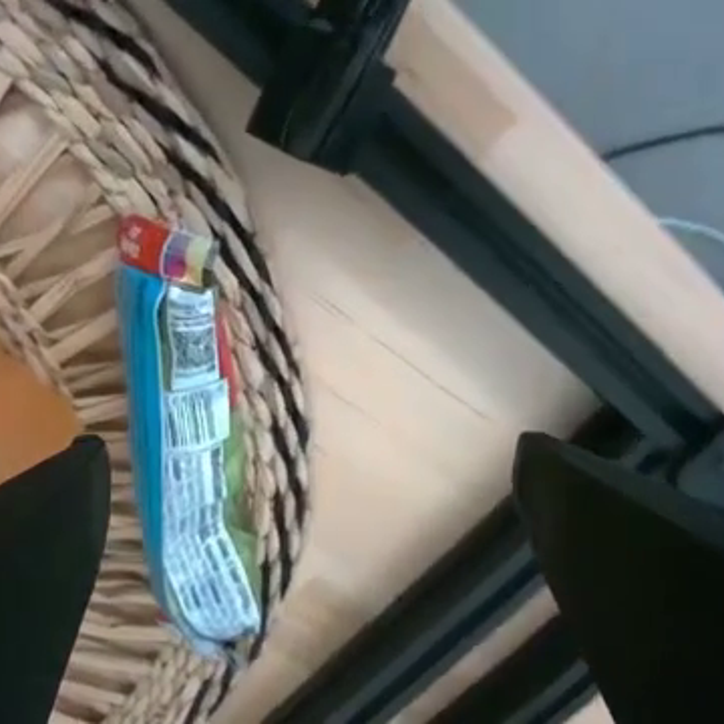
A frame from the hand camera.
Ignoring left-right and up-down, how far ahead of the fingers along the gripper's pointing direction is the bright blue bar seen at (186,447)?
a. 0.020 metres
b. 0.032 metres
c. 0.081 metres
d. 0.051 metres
d.
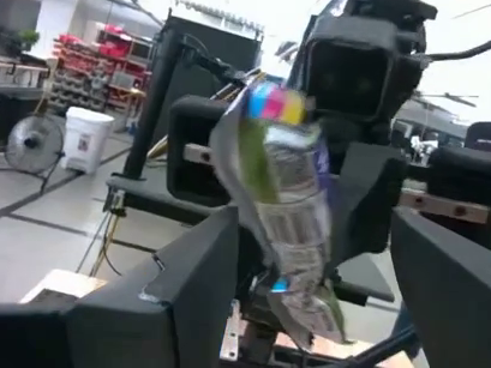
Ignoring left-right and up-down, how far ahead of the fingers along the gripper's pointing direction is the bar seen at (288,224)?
0.012 metres.
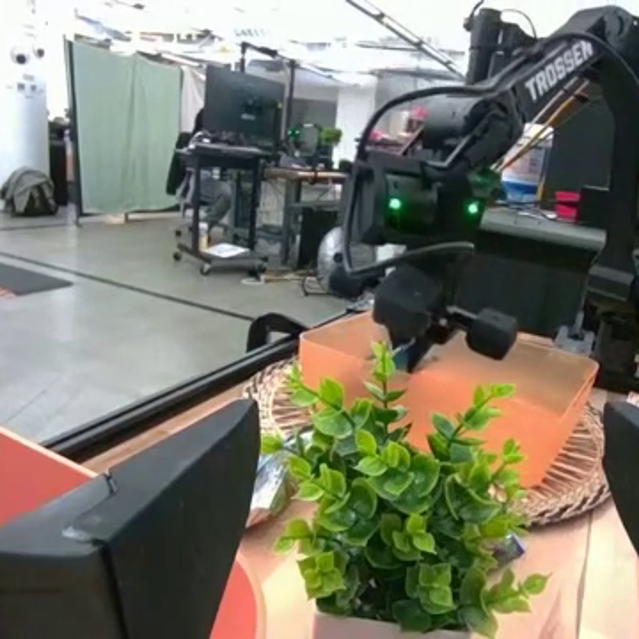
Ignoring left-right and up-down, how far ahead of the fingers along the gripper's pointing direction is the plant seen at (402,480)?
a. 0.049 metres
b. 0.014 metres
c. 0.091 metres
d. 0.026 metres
c.
